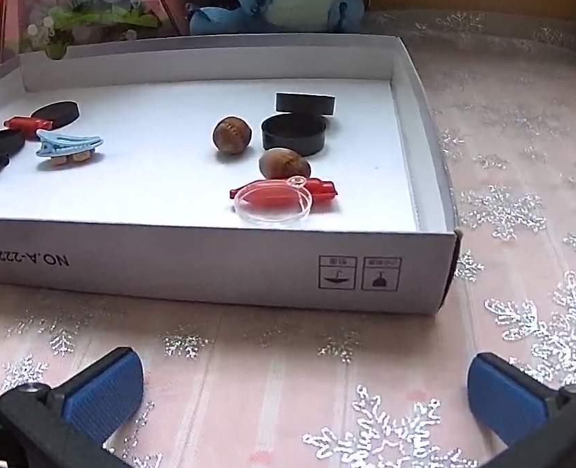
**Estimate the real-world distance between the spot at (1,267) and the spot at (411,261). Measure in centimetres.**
~15.5 centimetres

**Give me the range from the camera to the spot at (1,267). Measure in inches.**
Close to 7.2 inches.

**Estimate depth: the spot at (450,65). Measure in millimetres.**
Estimated at 380 millimetres.

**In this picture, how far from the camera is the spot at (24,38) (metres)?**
Roughly 0.384 metres.

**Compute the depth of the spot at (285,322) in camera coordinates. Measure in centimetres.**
17.4 centimetres, roughly.

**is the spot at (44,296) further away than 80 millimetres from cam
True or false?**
True.

